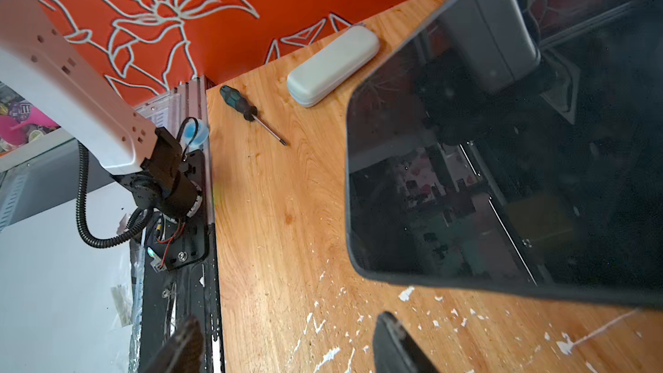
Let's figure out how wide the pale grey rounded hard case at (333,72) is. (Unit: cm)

6.9 centimetres.

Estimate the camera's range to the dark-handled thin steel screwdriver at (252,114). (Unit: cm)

56.7 centimetres.

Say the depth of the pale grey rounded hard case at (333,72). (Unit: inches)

20.6 inches.

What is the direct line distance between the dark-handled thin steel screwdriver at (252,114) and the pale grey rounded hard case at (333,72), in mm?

164 millimetres.

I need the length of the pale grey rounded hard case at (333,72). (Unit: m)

0.182 metres.

